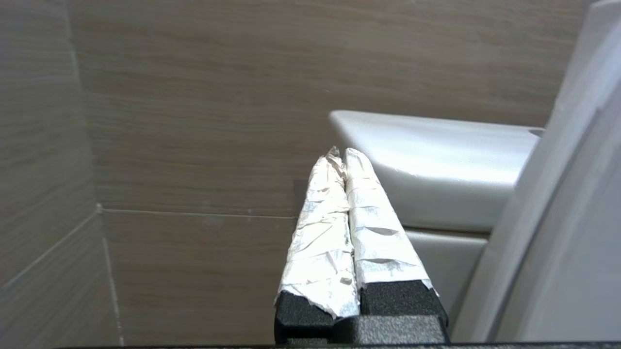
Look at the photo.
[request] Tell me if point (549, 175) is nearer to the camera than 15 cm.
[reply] Yes
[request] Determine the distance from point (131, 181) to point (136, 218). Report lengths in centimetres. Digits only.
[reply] 5.3
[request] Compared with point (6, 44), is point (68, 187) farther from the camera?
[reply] Yes
